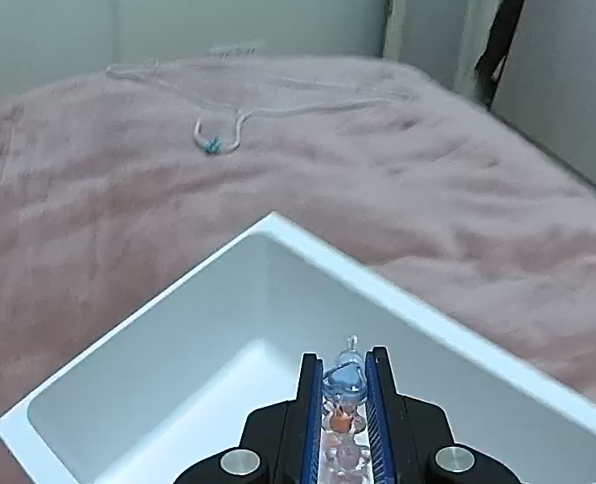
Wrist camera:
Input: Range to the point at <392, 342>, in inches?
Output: 9.6 in
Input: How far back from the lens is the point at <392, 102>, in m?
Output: 0.602 m
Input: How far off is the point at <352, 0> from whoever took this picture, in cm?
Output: 133.3 cm
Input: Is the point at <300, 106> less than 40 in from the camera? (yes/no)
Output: yes
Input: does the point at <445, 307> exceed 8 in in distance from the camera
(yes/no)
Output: yes
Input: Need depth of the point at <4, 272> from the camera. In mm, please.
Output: 334 mm
